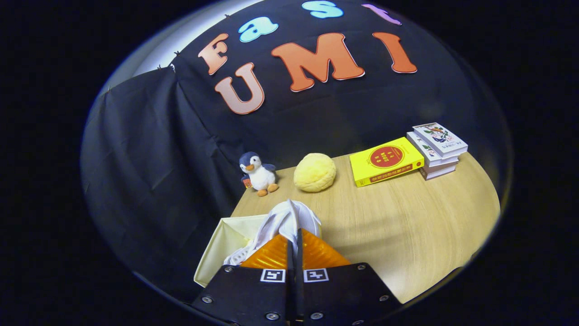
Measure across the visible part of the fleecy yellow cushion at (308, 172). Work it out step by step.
True size ≈ 14.9 cm
Opposite edges: (294, 172), (335, 172)
Size in the image = 335 - 294 = 41 px
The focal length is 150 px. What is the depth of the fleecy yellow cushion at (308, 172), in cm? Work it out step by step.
Depth = focal length * true size / size in the image = 150 * 14.9 / 41 = 54.5 cm
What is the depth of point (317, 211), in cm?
47.3
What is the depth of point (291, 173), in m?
0.718
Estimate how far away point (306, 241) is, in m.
0.115
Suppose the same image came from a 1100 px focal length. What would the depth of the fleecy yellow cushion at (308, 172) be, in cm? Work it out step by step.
Depth = focal length * true size / size in the image = 1100 * 14.9 / 41 = 399.8 cm
